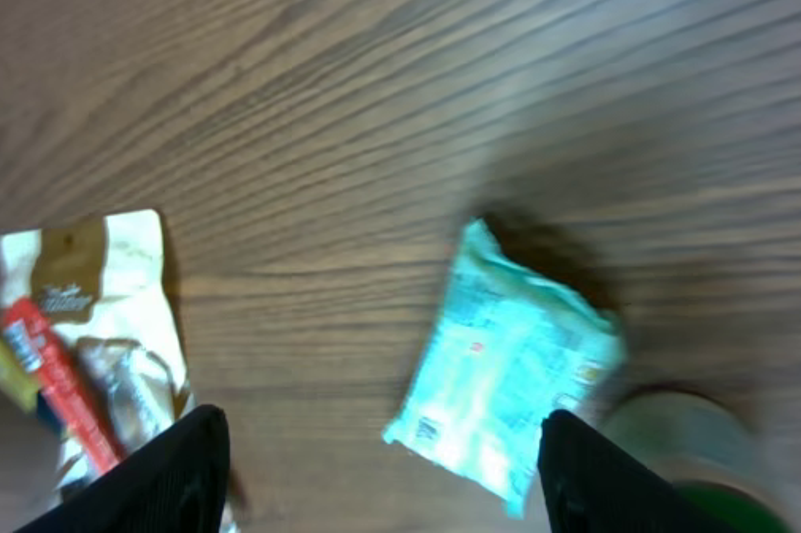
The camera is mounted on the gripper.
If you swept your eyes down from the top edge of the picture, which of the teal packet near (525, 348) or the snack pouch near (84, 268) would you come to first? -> The snack pouch
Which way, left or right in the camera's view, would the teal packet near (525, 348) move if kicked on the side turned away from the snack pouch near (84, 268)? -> Left
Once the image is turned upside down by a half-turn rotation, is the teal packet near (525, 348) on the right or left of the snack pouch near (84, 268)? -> Left
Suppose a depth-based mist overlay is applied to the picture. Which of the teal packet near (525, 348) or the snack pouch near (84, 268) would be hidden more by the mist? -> The snack pouch
